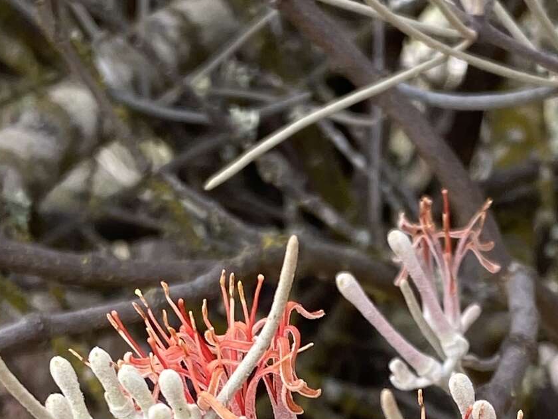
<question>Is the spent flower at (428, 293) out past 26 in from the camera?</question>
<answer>no</answer>
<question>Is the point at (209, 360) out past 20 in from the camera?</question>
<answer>no</answer>
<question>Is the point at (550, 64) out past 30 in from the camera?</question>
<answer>no</answer>
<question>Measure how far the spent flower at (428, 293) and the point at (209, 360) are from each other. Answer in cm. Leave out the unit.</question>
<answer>5.6</answer>
